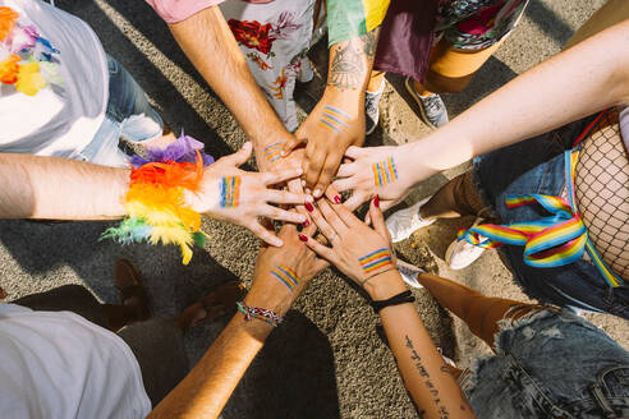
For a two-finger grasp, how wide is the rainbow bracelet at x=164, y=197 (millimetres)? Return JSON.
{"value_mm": 139}
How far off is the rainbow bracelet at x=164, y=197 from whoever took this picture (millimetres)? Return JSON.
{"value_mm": 687}
